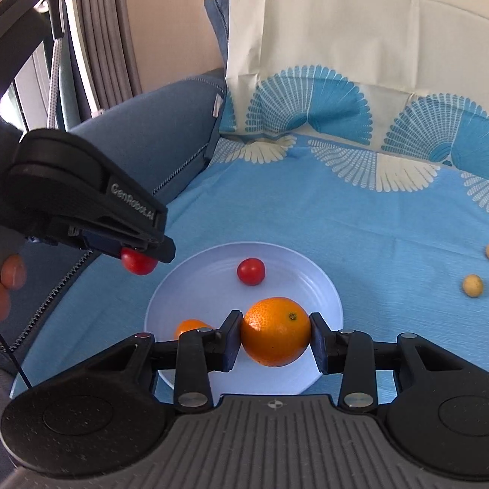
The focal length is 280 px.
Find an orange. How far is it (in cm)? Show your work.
Pixel: (276, 326)
Endpoints: (275, 297), (275, 366)
Size in pixels = 366 - 297 = 69 px
True size ≈ 3.1 cm
Depth = focal length · true size / size in pixels = 280 · 3.1 / 69 = 12.6 cm
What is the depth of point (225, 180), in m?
0.473
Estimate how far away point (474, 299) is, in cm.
28.3
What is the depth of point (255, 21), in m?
0.434
